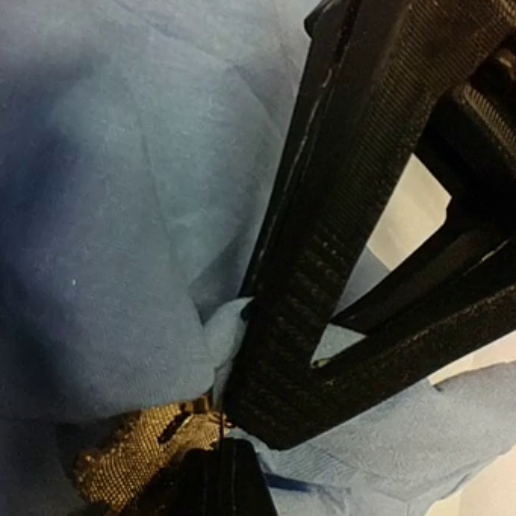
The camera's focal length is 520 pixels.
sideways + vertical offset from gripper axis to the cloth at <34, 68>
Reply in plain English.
In the end effector's frame, pointing the fingers straight at the cloth at <34, 68> calls for a shift of 1.2 in to the left and 2.8 in up.
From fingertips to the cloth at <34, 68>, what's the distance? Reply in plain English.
From the end effector fingertips to the cloth at <34, 68> it is 3.2 in.
